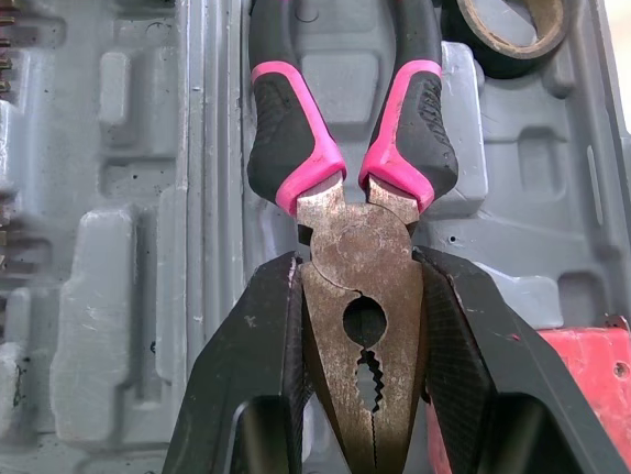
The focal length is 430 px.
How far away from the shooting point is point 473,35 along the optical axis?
0.448 ft

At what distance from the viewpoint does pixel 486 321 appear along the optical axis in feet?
0.219

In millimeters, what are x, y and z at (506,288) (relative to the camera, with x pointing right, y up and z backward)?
(56, -15, -125)

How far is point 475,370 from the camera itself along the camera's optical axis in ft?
0.200

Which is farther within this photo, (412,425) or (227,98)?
(227,98)

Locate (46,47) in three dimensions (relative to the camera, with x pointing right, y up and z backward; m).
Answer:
(-0.092, 0.065, -0.146)

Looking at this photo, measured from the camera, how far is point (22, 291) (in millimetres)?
131

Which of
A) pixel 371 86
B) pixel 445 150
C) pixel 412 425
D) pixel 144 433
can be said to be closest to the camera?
pixel 412 425

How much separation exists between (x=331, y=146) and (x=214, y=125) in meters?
0.046

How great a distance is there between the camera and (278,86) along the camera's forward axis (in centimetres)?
11.2

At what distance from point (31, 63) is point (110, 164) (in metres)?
0.047

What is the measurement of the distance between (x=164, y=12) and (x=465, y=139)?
0.110m

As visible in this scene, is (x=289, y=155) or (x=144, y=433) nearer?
(x=289, y=155)

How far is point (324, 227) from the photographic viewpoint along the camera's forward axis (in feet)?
0.304

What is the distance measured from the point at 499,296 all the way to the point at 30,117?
0.496 feet

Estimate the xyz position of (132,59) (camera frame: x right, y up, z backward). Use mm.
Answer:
(-61, 59, -143)

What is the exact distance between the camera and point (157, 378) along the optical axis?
125mm

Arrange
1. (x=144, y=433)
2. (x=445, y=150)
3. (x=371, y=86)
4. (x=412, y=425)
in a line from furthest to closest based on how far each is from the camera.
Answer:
(x=371, y=86), (x=144, y=433), (x=445, y=150), (x=412, y=425)

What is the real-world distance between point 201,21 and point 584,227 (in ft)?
0.447

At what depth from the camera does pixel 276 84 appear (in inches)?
4.43

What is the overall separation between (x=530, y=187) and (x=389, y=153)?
0.066m

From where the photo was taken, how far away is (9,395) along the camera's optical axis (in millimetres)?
119

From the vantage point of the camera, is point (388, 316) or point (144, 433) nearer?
point (388, 316)
